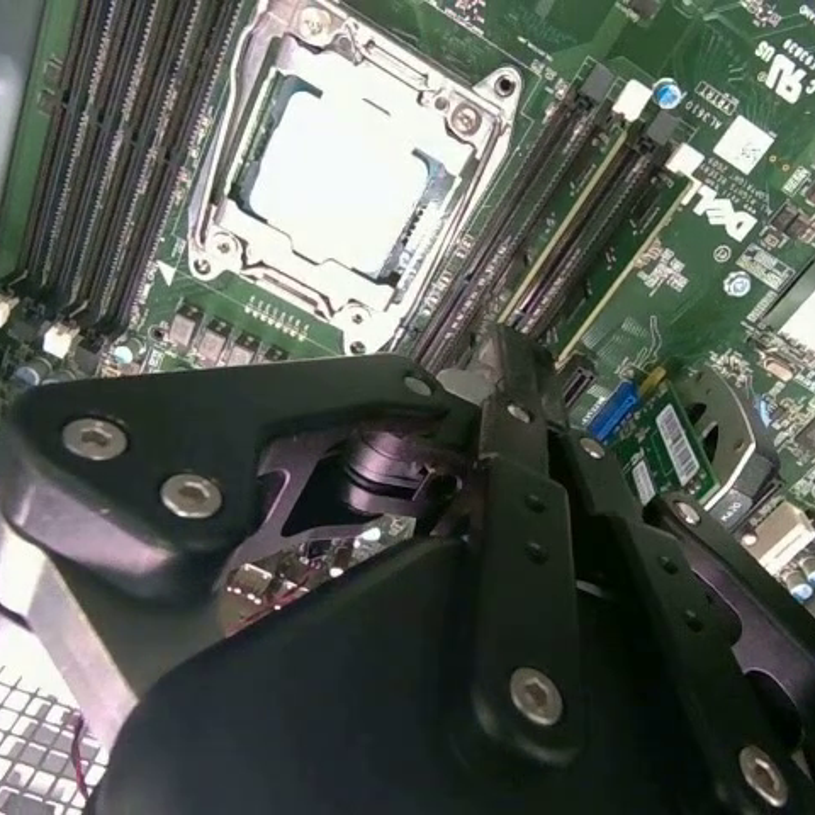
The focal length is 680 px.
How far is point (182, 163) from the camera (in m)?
0.20
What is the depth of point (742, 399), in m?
0.18
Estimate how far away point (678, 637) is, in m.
0.08
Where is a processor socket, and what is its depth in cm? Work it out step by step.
Location: (355, 153)
Endpoints: (298, 306), (394, 43)
Size in the image = sqrt((394 - 298)^2 + (306 - 43)^2) = 280 px
True size: about 8.3 cm
Distance = focal length * true size / size in the image = 680 * 8.3 / 280 = 20.2 cm
